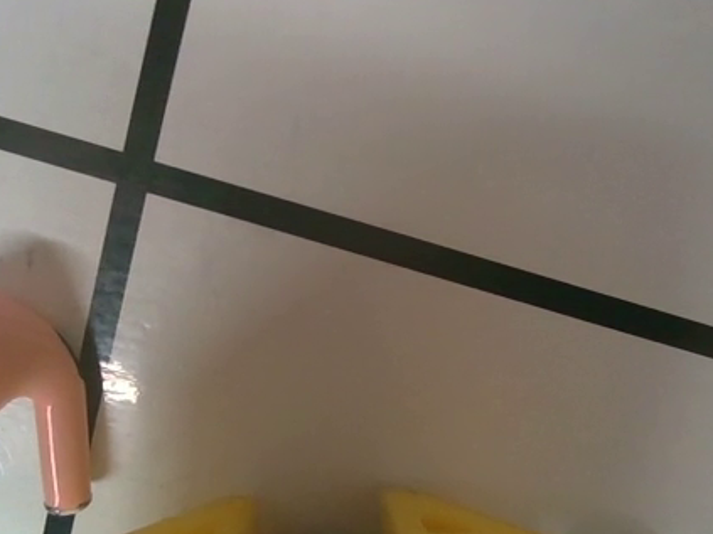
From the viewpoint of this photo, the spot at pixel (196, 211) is 0.08 m away.
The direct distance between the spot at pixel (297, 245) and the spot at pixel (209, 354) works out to 0.02 m.
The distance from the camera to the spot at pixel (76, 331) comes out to 0.08 m.
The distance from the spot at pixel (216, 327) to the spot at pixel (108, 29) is 0.04 m.
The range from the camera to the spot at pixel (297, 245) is 0.08 m.
